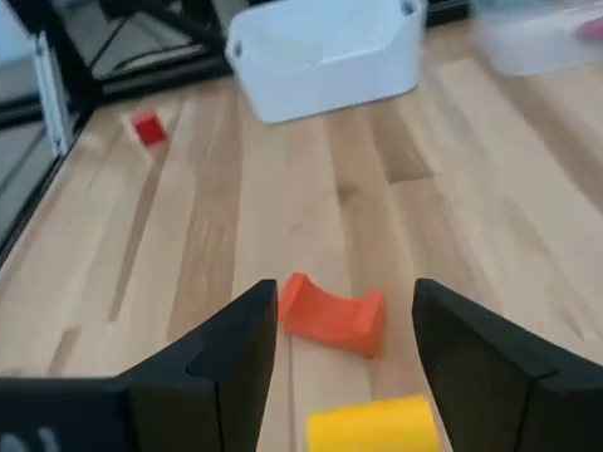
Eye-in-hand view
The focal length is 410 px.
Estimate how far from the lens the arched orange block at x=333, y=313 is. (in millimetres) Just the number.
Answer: 246
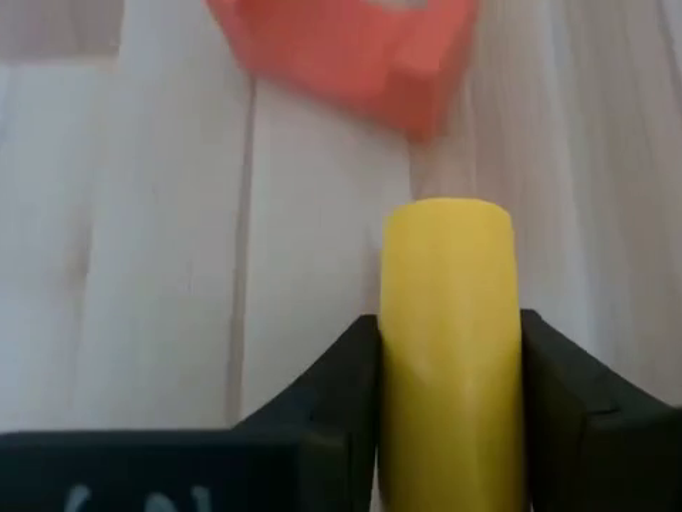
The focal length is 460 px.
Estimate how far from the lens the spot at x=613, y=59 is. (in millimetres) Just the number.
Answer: 115
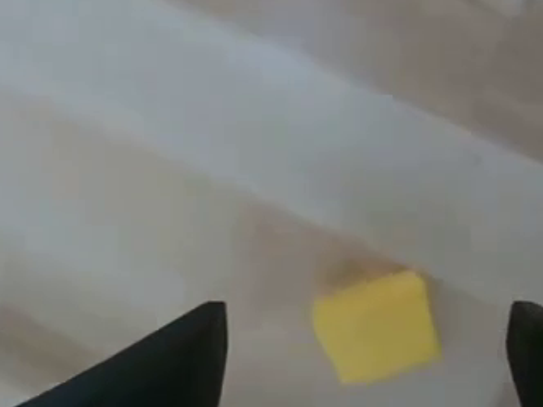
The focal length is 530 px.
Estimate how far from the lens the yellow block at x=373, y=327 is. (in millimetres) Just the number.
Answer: 154
